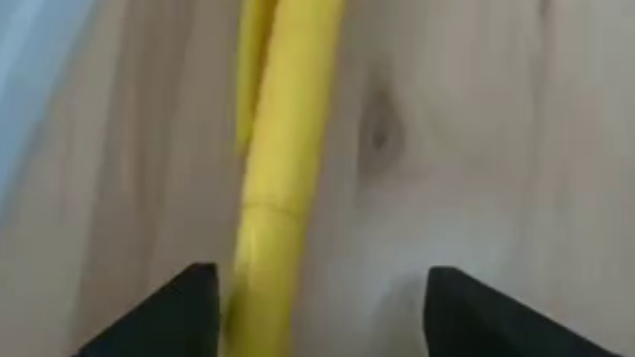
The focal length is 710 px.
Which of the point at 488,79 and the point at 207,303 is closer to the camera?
the point at 207,303

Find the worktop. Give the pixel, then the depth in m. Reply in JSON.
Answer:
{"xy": [603, 57], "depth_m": 0.130}

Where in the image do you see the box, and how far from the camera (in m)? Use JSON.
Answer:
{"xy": [5, 57], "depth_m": 0.113}

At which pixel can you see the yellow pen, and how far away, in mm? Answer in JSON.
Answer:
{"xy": [283, 146], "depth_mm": 111}

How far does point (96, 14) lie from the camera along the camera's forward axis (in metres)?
0.123

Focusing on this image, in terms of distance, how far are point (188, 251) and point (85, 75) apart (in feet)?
0.118

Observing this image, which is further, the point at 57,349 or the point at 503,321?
the point at 57,349

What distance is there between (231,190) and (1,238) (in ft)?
0.128

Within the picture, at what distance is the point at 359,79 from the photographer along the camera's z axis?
125mm

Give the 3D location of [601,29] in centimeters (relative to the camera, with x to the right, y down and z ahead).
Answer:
(5.1, -2.7, 13.1)

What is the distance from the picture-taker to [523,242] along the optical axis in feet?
0.397

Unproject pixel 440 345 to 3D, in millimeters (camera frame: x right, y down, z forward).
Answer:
(17, 23, 99)

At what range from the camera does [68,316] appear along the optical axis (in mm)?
111

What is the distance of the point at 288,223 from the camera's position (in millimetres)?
110

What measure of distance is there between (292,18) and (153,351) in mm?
62

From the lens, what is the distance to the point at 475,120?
4.92 inches

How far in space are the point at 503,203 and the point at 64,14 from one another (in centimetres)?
8.2

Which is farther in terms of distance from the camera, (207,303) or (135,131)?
(135,131)

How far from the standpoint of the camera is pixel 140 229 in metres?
0.115

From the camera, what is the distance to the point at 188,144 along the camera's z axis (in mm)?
119
